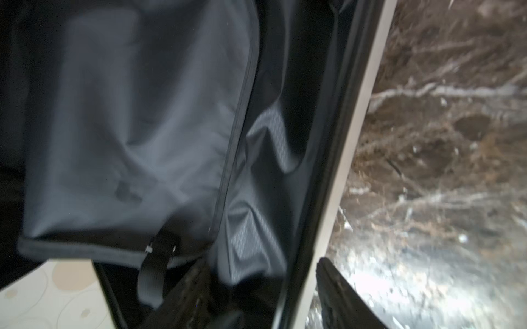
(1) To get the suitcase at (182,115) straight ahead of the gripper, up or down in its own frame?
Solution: up
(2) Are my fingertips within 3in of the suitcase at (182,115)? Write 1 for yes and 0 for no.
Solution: 0
